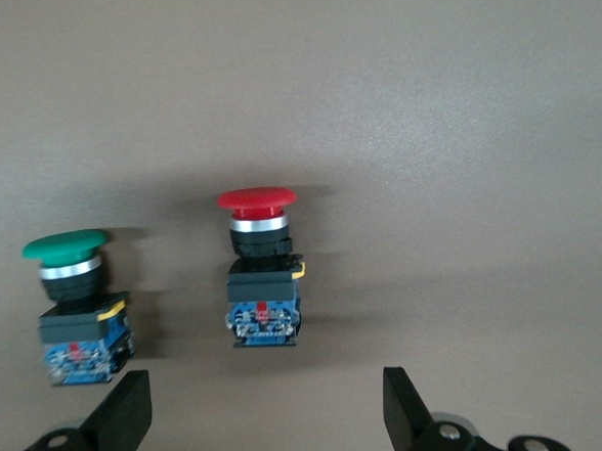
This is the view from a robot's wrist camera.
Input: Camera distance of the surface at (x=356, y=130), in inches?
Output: 8.3
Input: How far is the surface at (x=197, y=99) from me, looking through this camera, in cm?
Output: 21.1
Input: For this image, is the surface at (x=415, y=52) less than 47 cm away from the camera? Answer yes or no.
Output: yes
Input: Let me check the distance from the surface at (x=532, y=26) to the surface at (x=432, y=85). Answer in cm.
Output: 5.6
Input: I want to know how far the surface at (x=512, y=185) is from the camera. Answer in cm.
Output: 21.2
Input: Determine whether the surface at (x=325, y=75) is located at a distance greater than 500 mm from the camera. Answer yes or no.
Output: no
